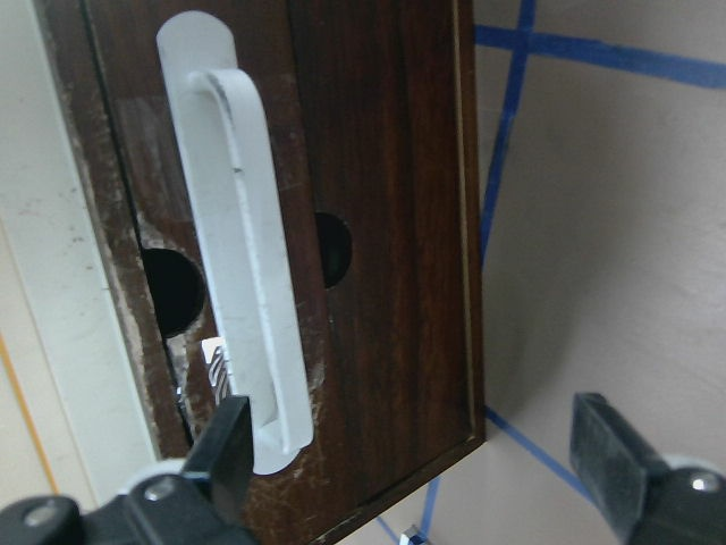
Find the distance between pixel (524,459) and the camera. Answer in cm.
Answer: around 35.4cm
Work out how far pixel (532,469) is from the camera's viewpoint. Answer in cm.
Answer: around 35.1cm
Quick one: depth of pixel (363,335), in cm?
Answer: around 28.8cm
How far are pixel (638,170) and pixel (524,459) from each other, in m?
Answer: around 0.205m
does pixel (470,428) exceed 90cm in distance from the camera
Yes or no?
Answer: no
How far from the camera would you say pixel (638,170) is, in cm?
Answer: around 24.3cm
